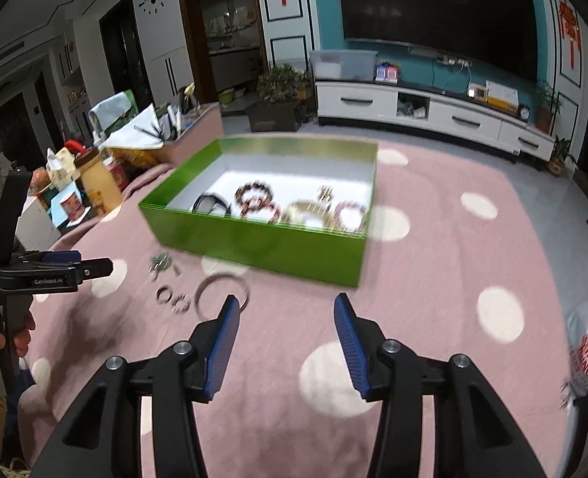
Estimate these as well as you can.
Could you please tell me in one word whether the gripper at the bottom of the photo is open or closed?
Open
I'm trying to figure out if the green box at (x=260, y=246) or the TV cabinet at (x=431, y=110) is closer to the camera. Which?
the green box
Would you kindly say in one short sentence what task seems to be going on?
Bracelets and other small jewellery seem to be being sorted between the tabletop and a box.
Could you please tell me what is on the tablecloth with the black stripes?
The tablecloth has pale dots, not black stripes.
